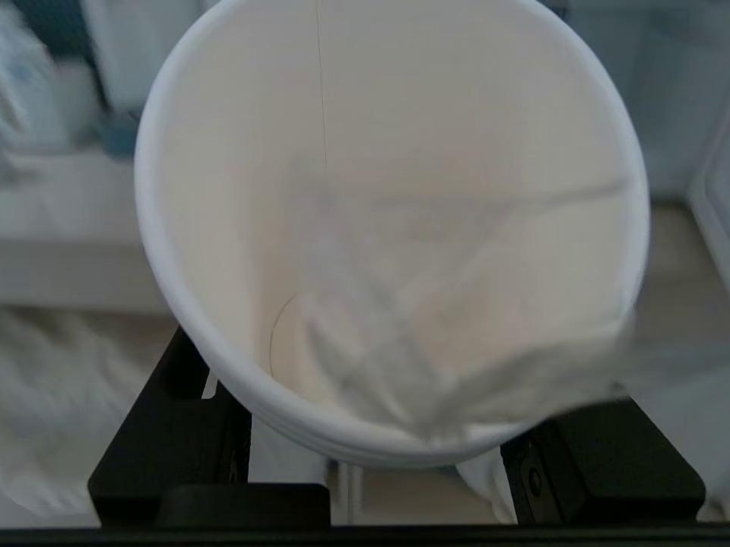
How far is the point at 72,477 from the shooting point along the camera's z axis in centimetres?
80.8

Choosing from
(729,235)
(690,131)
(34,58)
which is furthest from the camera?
(34,58)

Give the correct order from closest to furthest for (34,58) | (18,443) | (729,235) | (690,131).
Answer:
(729,235), (690,131), (34,58), (18,443)

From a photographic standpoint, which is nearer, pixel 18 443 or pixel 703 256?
pixel 703 256

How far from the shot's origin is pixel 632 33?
0.684 meters

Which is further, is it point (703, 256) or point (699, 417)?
point (699, 417)

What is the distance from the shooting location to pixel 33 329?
836mm

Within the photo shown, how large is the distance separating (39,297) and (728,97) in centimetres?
75.3

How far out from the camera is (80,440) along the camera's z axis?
83.4 centimetres

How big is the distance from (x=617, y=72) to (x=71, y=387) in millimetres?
966

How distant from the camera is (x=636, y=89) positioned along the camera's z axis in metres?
0.686

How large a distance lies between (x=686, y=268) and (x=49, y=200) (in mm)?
710

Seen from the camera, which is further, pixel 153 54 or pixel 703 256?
pixel 153 54

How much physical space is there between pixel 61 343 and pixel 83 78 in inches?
17.45

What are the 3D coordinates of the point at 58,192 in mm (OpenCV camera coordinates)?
(-394, -105, 607)

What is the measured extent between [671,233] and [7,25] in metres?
0.931

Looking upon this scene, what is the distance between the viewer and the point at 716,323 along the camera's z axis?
1.746 ft

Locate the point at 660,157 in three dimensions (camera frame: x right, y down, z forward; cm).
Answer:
(33.1, -13.1, 58.8)

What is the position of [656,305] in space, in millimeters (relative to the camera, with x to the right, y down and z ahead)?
(290, 32, 521)

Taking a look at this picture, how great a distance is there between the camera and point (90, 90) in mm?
779

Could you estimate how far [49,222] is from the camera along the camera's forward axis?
541 mm

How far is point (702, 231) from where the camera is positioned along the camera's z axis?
1.707 ft

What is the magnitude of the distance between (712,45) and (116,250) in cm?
64.8
